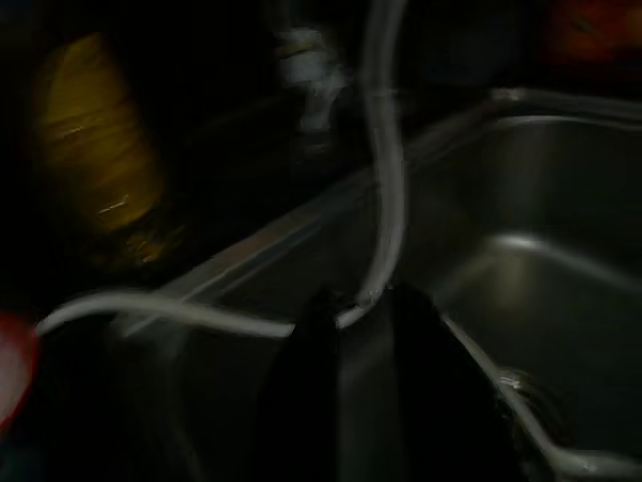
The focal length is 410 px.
Relative to the camera, the spot at <543, 461> sits at a depth of 38.1 cm.
Relative to the camera, the spot at <12, 438> sits at a depth of 15.4 cm.
Relative to the camera, the spot at <523, 189> sits at a depth of 53.2 cm.
Relative to the camera, the spot at <538, 329> sits at a depth of 49.5 cm.
Relative to the camera, the spot at <511, 294> sits at a depth of 53.4 cm.
